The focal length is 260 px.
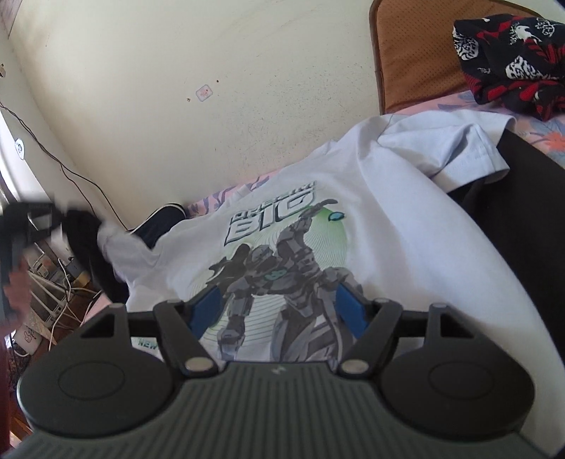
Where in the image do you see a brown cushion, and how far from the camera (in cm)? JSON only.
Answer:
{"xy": [413, 53], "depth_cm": 25.7}

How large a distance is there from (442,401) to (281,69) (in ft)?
1.329

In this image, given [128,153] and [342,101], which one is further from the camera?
[128,153]

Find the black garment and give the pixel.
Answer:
[85, 244]

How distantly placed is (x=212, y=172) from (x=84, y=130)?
407mm

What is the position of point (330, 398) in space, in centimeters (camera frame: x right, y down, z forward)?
(1.1, 3.6, 4.7)

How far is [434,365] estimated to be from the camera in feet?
0.170

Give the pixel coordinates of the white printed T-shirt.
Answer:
[353, 230]

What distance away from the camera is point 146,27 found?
32.2cm

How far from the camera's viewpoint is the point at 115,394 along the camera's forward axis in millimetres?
41

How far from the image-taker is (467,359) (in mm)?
51

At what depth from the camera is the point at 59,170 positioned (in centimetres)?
58.3

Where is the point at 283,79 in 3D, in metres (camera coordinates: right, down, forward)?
(0.004, -0.223, 0.345)

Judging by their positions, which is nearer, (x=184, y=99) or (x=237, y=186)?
(x=184, y=99)

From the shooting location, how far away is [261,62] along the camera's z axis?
0.336 metres

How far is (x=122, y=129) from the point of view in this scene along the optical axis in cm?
47.4

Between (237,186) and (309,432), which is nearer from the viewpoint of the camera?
(309,432)

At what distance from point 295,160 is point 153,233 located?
11.49 inches

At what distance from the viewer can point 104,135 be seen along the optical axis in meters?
0.496

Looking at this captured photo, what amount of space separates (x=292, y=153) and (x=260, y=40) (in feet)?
0.635
